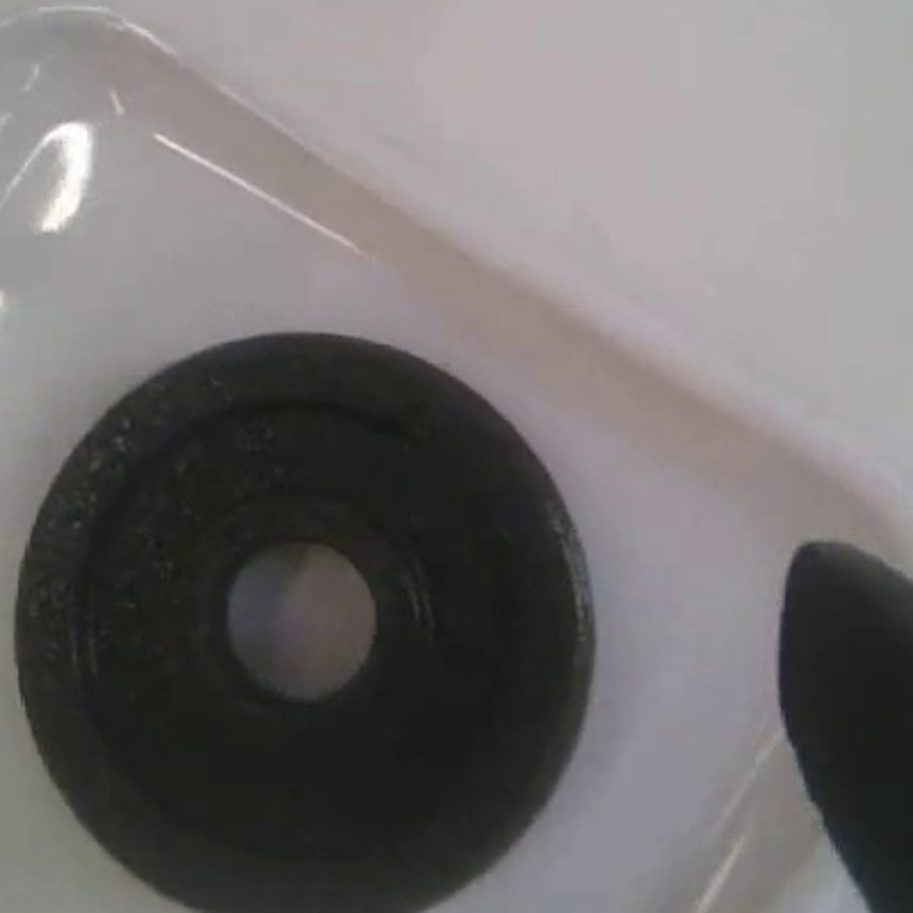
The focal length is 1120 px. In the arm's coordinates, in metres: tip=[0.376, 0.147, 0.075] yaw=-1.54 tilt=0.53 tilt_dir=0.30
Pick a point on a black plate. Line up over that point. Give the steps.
Black plate: pixel (466, 683)
Where the gripper would land: (394, 662)
Offset right in the image ~ 0.012 m
Offset up in the image ~ -0.002 m
Image right, in the arm's axes = (cos(yaw), sin(yaw)) = (cos(-1.54), sin(-1.54)) = (0.031, -1.000)
Image up, in the arm's axes = (-sin(yaw), cos(yaw)) = (1.000, 0.031)
Move = offset right * image right + offset up * image up = 0.012 * (0.031, -1.000) + (-0.002) * (1.000, 0.031) = (-0.002, -0.012) m
Target = tip + move = (0.376, 0.147) + (-0.002, -0.012) = (0.374, 0.135) m
Length of the move = sqrt((-0.002)**2 + (-0.012)**2) = 0.012 m
Lined up before the move (within 0.02 m)? 0.012 < 0.02, so yes
